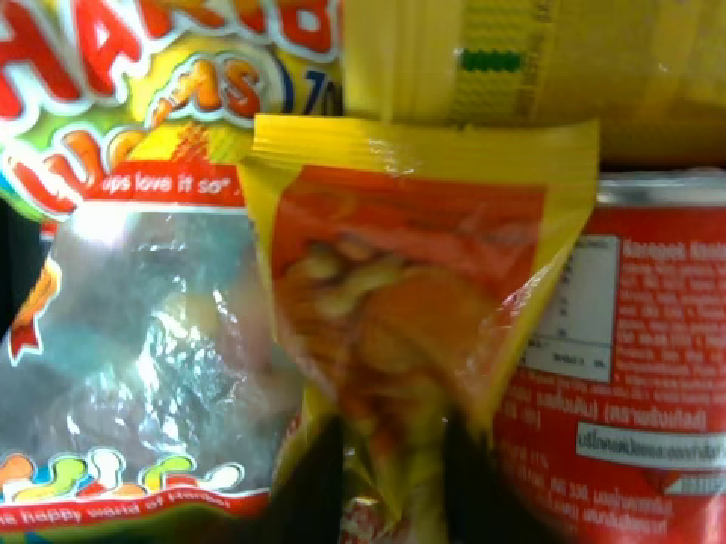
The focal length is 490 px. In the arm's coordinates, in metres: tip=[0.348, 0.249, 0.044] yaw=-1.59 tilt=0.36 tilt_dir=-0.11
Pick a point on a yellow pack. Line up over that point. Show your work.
Yellow pack: pixel (704, 76)
Going straight down, the gripper lands at: (387, 449)
Offset right in the picture ≈ 0.056 m
Offset up in the picture ≈ 0.070 m
Picture right, in the arm's axes = (cos(yaw), sin(yaw)) = (cos(-1.59), sin(-1.59)) = (-0.019, -1.000)
Picture up, in the arm's axes = (-sin(yaw), cos(yaw)) = (1.000, -0.019)
Move = offset right · picture right + offset up · picture up = 0.056 · (-0.019, -1.000) + 0.070 · (1.000, -0.019) = (0.069, -0.057) m
New position = tip + move = (0.348, 0.249) + (0.069, -0.057) = (0.417, 0.192) m
Distance to move = √(0.069² + (-0.057)²) = 0.089 m
Lined up already (within 0.02 m)? 0.089 ≥ 0.02, so no
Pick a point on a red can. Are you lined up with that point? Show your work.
Red can: pixel (640, 423)
Going straight down, the gripper lands at: (387, 449)
Offset right in the picture ≈ 0.042 m
Offset up in the picture ≈ 0.010 m
Picture right, in the arm's axes = (cos(yaw), sin(yaw)) = (cos(-1.59), sin(-1.59)) = (-0.019, -1.000)
Picture up, in the arm's axes = (-sin(yaw), cos(yaw)) = (1.000, -0.019)
Move = offset right · picture right + offset up · picture up = 0.042 · (-0.019, -1.000) + 0.010 · (1.000, -0.019) = (0.009, -0.042) m
New position = tip + move = (0.348, 0.249) + (0.009, -0.042) = (0.357, 0.207) m
Distance to move = √(0.009² + (-0.042)²) = 0.043 m
Lined up (within 0.02 m)? 0.043 ≥ 0.02, so no
